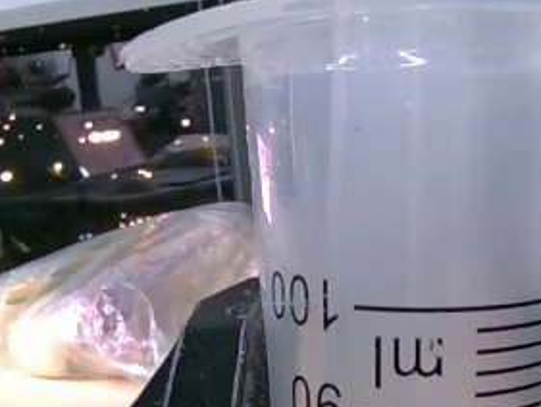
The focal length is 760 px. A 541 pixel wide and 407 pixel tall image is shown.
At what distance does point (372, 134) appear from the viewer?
0.070 meters

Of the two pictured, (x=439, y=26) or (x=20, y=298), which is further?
(x=20, y=298)

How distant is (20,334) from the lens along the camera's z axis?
602mm

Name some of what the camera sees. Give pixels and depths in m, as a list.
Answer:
- syringe [416, 390]: 0.069 m

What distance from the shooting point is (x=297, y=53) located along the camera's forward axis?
7.2cm

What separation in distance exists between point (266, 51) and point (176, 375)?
0.032 m

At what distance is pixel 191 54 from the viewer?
0.266ft

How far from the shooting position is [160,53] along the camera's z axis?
81 millimetres

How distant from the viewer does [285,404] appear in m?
0.075

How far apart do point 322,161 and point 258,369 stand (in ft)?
0.074

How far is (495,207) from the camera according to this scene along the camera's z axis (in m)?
0.069

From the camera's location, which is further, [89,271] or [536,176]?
[89,271]

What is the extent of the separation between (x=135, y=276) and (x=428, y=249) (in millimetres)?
525

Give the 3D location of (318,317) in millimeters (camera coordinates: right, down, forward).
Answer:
(5, 11, 72)

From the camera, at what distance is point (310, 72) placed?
72 millimetres

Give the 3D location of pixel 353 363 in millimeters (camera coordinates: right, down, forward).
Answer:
(8, 15, 70)
